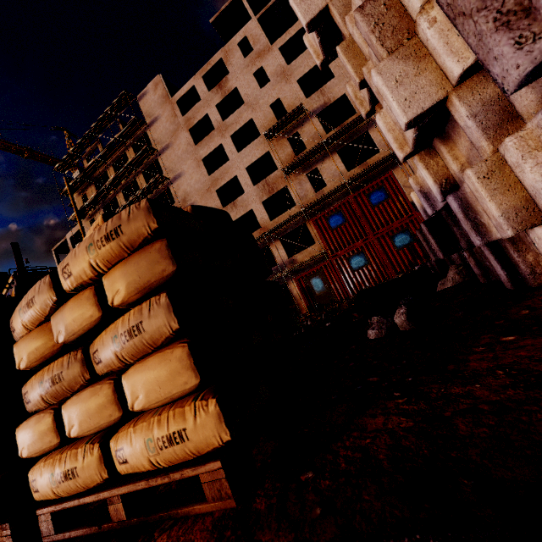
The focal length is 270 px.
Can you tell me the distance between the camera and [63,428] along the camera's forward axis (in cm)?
120

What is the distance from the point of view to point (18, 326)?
4.77 ft

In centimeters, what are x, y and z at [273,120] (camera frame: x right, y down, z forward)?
(28, -1426, 2570)

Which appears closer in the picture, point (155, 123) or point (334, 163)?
point (334, 163)

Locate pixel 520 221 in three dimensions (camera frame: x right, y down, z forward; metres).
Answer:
(1.13, -0.23, 1.23)

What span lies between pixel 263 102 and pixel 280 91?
1.85m

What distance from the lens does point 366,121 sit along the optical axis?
72.4ft

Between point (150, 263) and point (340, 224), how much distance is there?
49.7ft

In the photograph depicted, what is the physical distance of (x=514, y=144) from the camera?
1101 millimetres

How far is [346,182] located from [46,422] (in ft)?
74.9

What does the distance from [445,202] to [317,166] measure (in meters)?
23.8

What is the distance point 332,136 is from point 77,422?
2463 cm

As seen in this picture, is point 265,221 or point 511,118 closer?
point 511,118

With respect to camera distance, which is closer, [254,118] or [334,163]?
[334,163]

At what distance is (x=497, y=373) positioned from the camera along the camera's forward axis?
91 centimetres

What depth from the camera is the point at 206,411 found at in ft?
3.01

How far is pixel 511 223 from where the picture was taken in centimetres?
125

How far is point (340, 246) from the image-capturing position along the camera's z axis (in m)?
15.3

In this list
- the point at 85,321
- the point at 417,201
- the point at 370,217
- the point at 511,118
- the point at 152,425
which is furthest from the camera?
the point at 370,217

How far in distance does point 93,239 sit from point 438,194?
2.08 metres

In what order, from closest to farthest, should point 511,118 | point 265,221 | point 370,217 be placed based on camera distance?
1. point 511,118
2. point 370,217
3. point 265,221

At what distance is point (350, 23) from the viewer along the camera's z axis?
197 centimetres

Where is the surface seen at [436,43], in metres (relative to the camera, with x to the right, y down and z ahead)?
(0.77, -1.06, 1.27)
